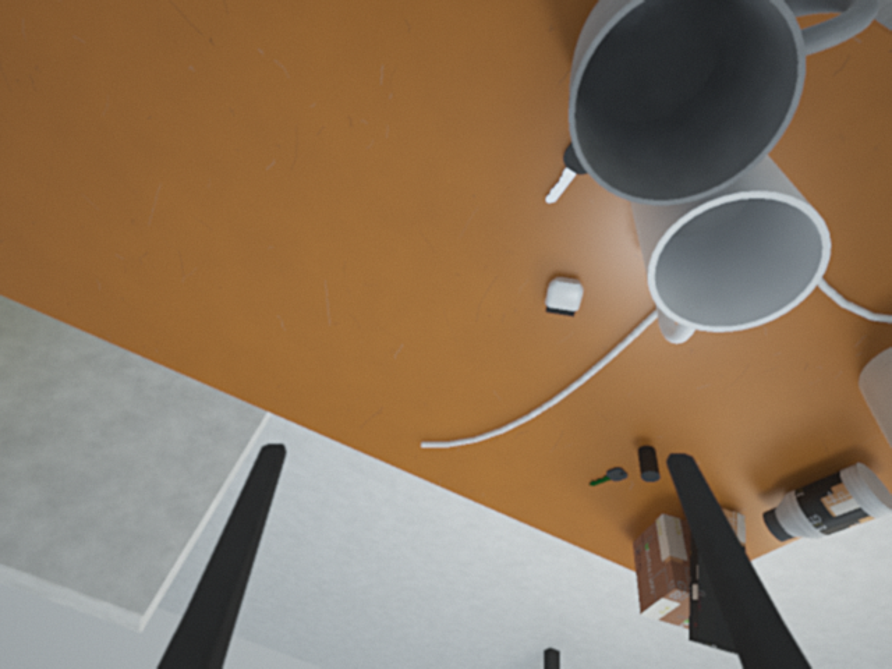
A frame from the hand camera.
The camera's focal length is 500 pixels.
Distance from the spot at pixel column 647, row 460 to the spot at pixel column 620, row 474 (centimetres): 5cm
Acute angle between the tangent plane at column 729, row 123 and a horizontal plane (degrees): 88°
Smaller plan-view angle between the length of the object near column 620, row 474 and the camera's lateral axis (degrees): 46°
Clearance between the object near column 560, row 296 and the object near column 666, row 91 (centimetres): 12cm
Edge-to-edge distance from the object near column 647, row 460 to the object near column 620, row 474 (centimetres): 3cm
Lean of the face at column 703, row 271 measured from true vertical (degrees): 0°
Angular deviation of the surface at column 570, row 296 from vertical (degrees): 88°
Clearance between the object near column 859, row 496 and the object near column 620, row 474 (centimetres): 13cm
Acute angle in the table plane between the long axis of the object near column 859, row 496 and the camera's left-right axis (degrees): 58°
